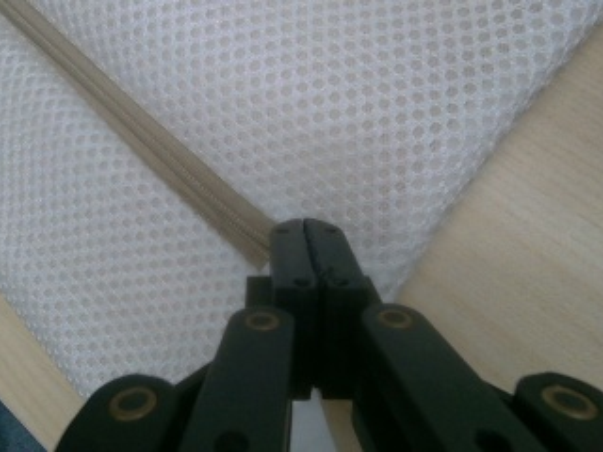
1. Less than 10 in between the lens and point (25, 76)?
yes
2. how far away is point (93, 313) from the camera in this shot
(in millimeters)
It's 116 mm away.
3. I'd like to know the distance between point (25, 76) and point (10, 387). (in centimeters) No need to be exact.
Just about 10 cm.
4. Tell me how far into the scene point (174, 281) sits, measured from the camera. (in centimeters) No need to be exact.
Depth: 11 cm.
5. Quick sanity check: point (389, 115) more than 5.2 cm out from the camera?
yes
